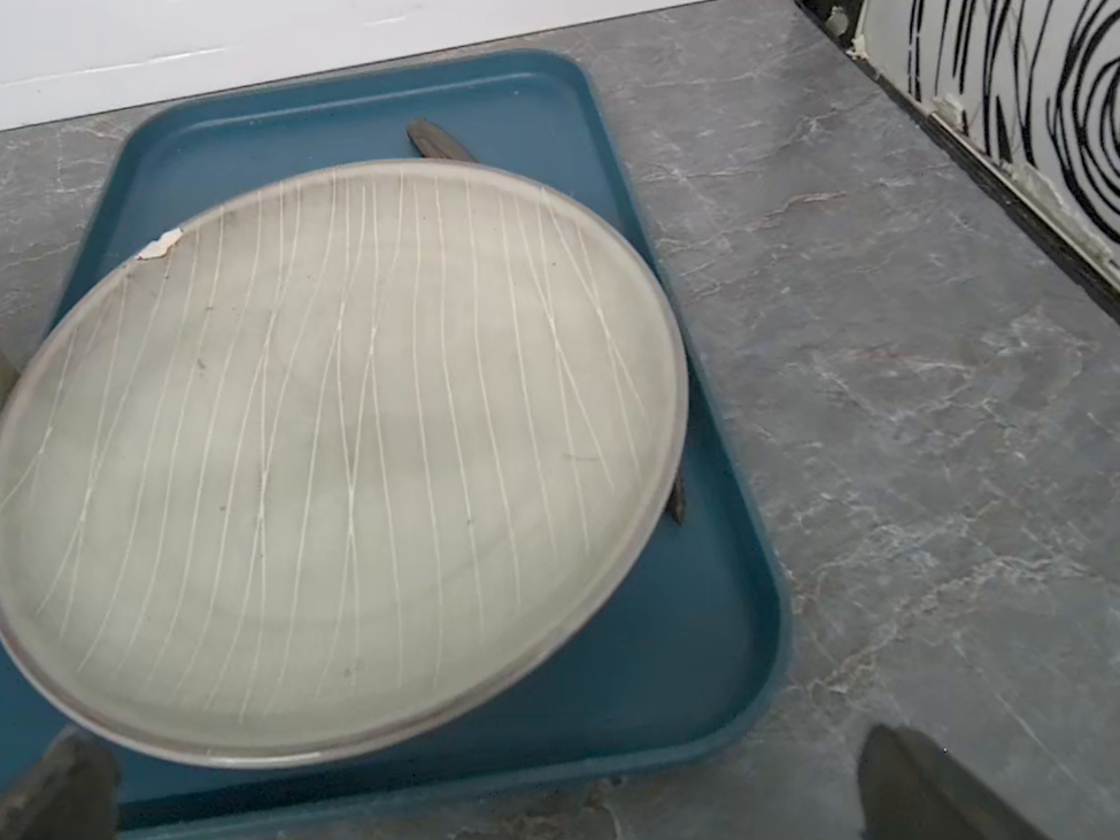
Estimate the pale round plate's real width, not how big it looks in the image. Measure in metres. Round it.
0.20 metres
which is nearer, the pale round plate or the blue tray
the blue tray
